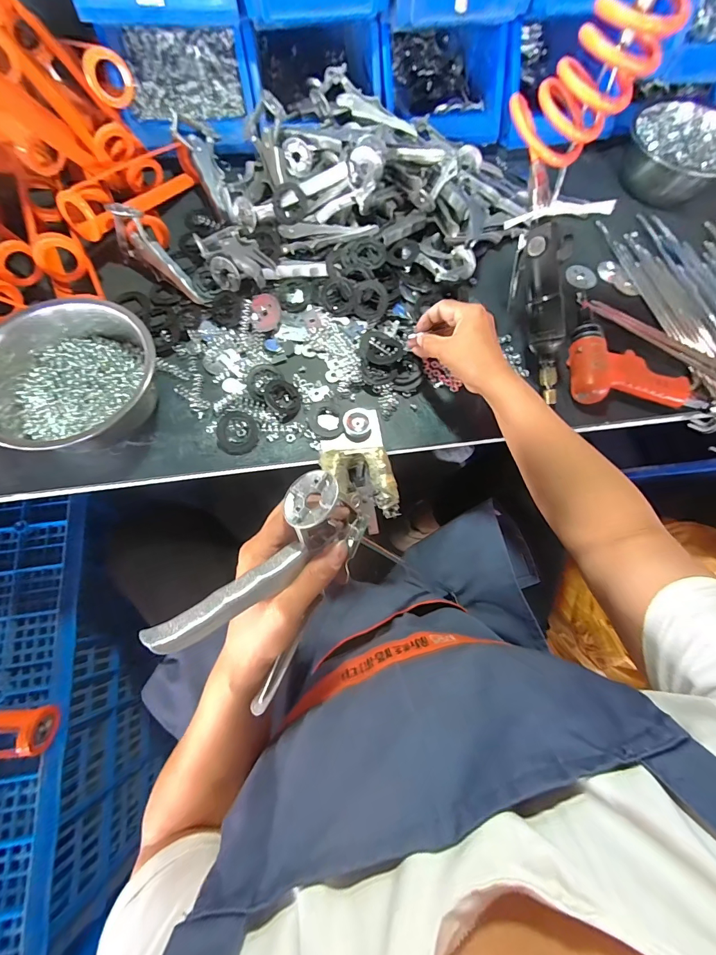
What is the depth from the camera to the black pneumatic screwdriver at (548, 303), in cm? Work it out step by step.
Opposite edges: (548, 222), (548, 405)
True size across the view ~ 22.2 cm
Apparent size = 405 - 222 = 183 px
Focal length ~ 360 px
Depth = focal length * true size / apparent size = 360 * 22.2 / 183 = 43.7 cm
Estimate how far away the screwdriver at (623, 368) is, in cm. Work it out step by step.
Opposite edges: (572, 340), (686, 406)
True size across the view ~ 17.2 cm
Apparent size = sqrt((686 - 572)**2 + (406 - 340)**2) = 132 px
Depth = focal length * true size / apparent size = 360 * 17.2 / 132 = 46.9 cm
